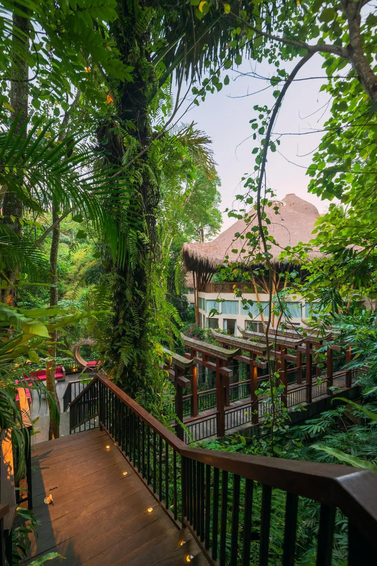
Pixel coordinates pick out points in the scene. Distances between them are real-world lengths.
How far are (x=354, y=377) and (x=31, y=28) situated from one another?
34.1 feet

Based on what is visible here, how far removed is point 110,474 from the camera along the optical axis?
223 centimetres

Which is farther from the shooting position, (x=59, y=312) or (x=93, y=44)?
(x=93, y=44)

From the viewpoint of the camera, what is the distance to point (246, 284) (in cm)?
1139

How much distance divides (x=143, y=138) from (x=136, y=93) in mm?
384

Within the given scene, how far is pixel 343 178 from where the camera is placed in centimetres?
203

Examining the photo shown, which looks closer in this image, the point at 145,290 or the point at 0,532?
the point at 0,532

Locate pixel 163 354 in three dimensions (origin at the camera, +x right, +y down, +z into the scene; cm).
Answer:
(-26, 74, 282)

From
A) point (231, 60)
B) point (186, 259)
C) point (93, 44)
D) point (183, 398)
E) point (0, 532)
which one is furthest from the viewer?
point (186, 259)

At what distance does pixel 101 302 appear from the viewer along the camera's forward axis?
227 centimetres

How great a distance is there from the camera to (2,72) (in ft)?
5.65

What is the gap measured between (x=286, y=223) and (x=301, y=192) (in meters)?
9.81

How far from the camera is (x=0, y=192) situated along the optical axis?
2.06 m

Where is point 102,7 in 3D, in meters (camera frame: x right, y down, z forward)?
(-0.31, -0.98, 0.97)

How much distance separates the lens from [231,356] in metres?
5.39

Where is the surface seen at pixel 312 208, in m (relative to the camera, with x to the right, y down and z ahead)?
(6.01, -3.64, 13.25)

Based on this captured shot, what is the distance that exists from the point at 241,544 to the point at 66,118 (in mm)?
5151

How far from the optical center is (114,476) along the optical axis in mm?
2207

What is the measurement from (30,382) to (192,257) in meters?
9.86

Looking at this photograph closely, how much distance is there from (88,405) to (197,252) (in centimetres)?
817

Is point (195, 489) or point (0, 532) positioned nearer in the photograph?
point (0, 532)

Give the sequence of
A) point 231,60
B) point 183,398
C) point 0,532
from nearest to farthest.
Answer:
point 0,532 < point 231,60 < point 183,398

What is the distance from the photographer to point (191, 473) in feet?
5.23
